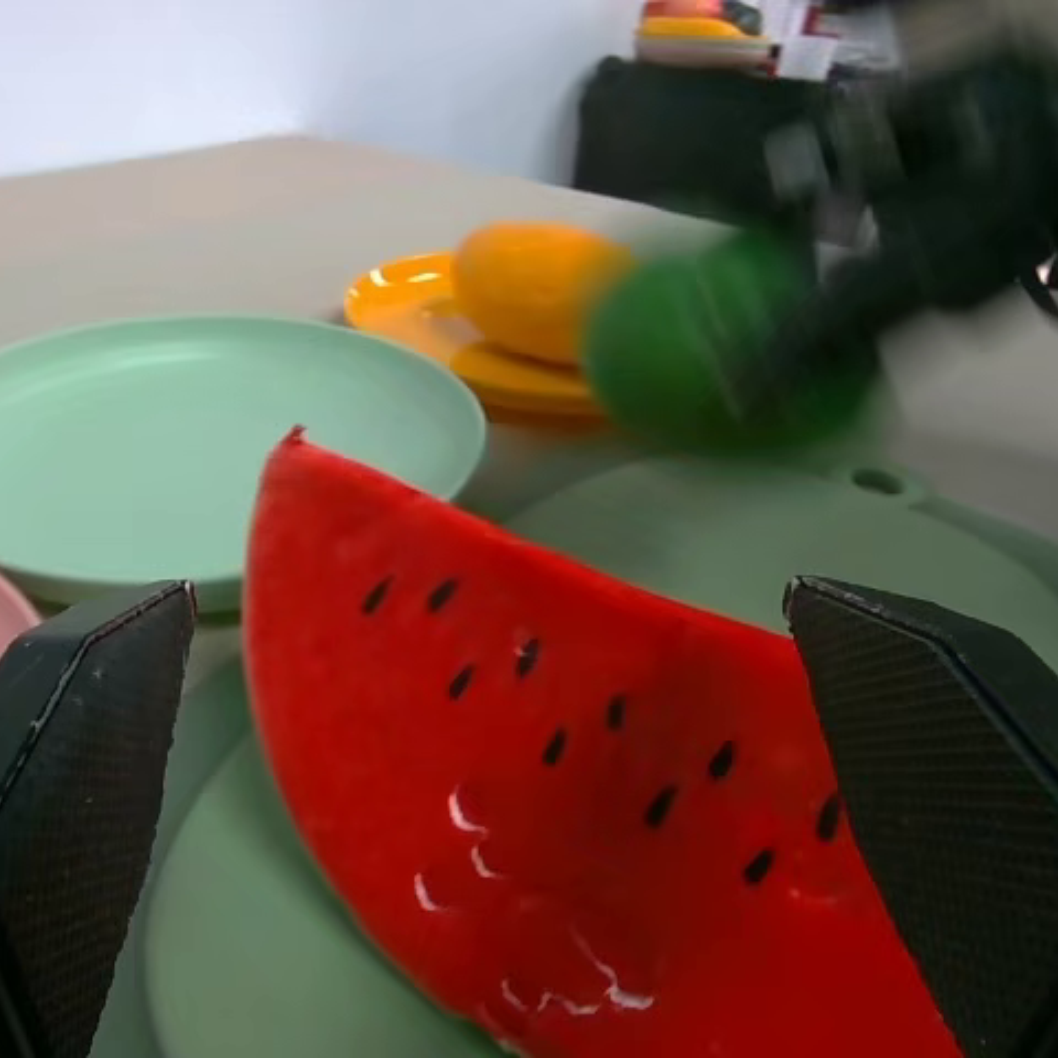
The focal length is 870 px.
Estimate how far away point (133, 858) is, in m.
0.081
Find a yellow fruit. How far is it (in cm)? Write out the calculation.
Location: (530, 281)
Endpoints: (500, 345), (560, 225)
Apparent span = √((560 − 500)² + (345 − 225)²) = 134 px
Actual span ≈ 5.6 cm
Distance = focal length × actual span / apparent span = 870 × 5.6 / 134 = 36.4 cm
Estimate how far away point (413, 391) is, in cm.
33.3
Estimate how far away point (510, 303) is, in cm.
36.6
